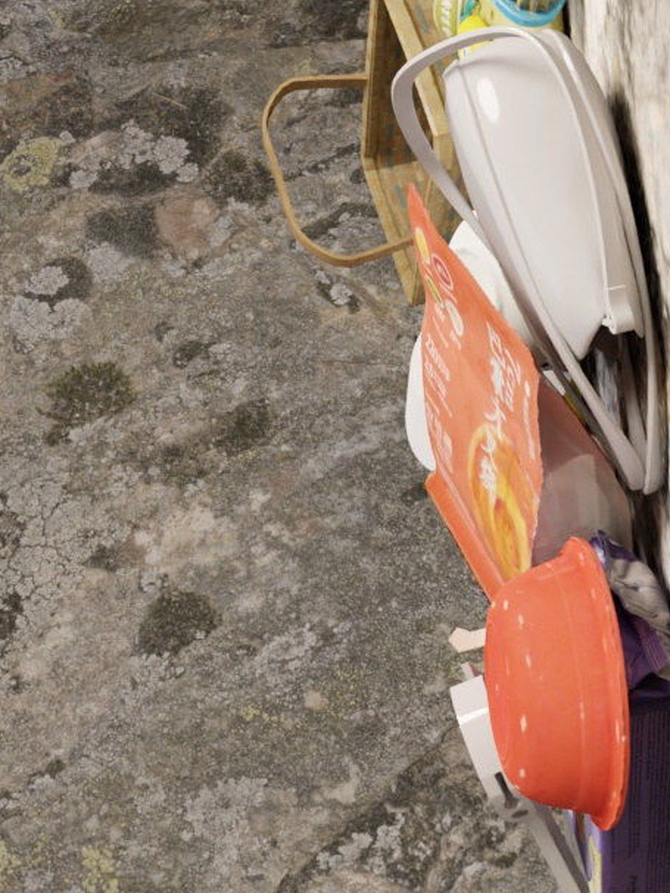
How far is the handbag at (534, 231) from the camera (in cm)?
65.1
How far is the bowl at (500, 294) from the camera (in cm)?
81.9
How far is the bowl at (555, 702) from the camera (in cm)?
61.0
